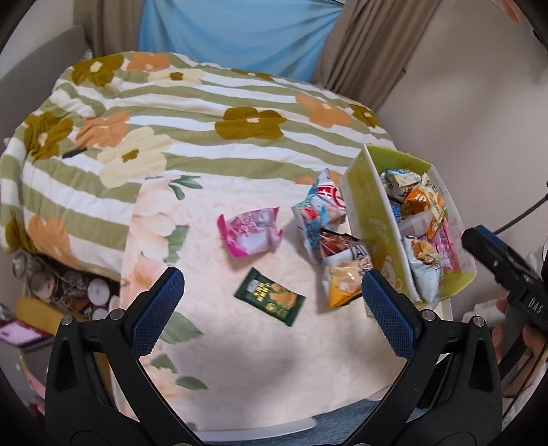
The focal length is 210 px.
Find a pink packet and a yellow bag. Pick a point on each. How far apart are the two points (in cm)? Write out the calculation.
Pink packet: at (250, 232), depth ≈ 30.1 cm
Yellow bag: at (344, 283), depth ≈ 27.6 cm
Gap across the image ≈ 15.3 cm
Depth gap = 30.1 − 27.6 = 2.5 cm
Total distance = √(gap across the image² + depth gap²) = √(15.3² + 2.5²) = 15.5 cm
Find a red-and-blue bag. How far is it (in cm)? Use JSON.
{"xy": [320, 209], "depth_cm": 31.5}
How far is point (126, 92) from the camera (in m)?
0.685
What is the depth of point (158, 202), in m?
0.330
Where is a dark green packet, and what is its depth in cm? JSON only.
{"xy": [271, 297], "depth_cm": 29.5}
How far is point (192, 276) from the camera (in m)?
0.288
